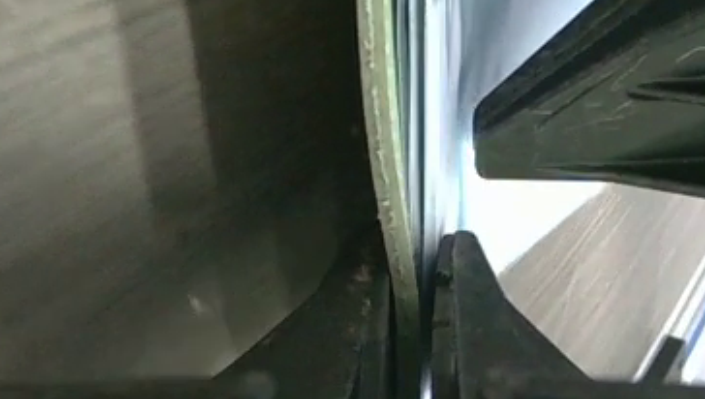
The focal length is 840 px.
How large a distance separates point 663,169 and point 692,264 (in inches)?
13.70

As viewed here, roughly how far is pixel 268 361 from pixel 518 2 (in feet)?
0.402

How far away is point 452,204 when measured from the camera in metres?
0.157

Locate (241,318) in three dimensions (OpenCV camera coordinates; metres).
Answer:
(-0.018, 0.020, 0.144)

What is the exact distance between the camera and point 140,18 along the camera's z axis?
0.360ft

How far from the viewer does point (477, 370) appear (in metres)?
0.083

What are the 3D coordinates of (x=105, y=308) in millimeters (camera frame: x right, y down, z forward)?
(-33, 15, 119)

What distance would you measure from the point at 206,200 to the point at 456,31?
0.203 feet

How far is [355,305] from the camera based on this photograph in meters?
0.106

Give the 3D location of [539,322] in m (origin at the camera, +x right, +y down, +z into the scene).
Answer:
(0.062, 0.040, 0.275)

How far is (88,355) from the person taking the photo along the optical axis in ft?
0.389

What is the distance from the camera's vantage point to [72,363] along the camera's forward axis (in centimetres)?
11.7

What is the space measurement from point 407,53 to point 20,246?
0.197ft

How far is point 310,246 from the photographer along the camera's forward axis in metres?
0.156

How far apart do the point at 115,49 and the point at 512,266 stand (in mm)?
158

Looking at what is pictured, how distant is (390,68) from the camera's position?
12.0cm

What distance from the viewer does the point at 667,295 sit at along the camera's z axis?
44.0cm

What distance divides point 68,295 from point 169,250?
17 millimetres
